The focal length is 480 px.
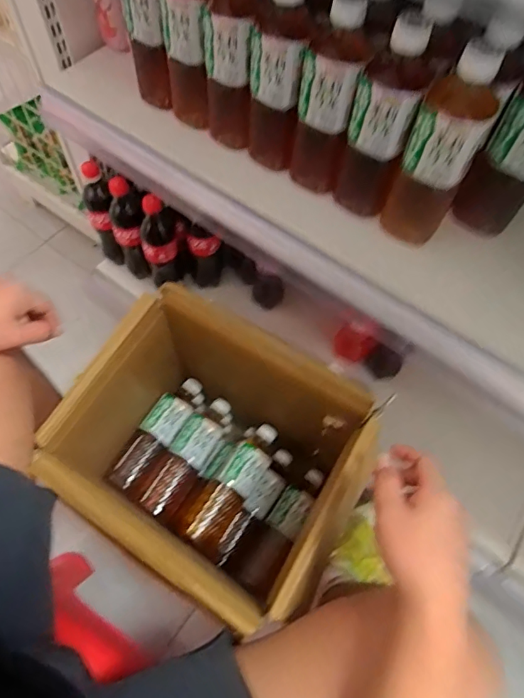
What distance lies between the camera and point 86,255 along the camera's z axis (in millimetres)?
1141

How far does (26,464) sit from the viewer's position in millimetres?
527

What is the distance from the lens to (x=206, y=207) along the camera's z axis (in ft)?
1.947

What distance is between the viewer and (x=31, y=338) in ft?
1.626

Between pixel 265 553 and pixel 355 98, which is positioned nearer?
pixel 355 98

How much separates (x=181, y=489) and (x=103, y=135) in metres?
0.523

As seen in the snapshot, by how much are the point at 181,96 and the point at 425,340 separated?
428 mm

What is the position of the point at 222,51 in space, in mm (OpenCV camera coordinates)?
(-41, -311, 478)

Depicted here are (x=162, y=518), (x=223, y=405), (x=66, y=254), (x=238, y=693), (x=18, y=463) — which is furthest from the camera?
(x=66, y=254)

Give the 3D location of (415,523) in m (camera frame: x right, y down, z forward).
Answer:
(0.118, 0.132, 0.387)

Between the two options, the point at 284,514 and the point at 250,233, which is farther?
the point at 284,514

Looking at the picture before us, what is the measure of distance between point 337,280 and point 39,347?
2.480ft

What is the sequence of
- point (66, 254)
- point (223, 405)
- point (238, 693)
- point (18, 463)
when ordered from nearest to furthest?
point (238, 693) < point (18, 463) < point (223, 405) < point (66, 254)

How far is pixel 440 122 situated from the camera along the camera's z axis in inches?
15.66

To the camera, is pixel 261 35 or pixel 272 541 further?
pixel 272 541

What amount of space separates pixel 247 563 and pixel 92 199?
2.146 ft

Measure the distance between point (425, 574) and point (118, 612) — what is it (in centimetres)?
62.5

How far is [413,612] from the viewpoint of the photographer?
0.355 m

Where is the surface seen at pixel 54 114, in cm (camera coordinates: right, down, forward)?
(-29.0, -32.8, 63.7)

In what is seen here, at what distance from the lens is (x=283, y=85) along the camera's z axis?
467 mm

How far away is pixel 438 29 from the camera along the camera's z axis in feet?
1.357

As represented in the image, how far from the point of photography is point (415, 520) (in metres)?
0.388

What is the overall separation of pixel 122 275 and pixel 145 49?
0.487 meters
